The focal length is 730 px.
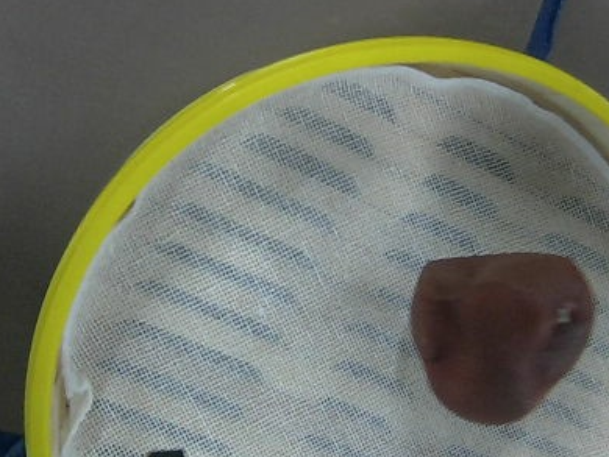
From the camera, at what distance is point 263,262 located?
0.249 meters

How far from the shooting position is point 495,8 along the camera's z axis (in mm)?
258

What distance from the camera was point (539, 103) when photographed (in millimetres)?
250

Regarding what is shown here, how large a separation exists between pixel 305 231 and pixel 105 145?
7.4cm

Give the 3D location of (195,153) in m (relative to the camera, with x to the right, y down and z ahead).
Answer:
(-0.035, -0.025, 0.241)

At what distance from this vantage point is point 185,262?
24.7cm

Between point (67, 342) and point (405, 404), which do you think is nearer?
point (67, 342)

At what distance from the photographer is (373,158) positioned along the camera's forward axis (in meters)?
0.249

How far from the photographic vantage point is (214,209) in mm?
246

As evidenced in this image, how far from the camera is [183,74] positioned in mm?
249

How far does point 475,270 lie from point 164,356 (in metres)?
0.110

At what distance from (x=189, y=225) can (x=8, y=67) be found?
0.255 ft

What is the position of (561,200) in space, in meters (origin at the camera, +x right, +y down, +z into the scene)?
(0.094, -0.010, 0.263)

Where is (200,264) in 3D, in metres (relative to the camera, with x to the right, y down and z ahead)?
(-0.035, 0.012, 0.248)

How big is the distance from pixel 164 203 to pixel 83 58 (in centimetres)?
5.5

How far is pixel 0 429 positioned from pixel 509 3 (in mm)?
238

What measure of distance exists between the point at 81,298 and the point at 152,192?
0.041m

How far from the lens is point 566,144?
0.258 meters

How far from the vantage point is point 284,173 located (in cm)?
24.6
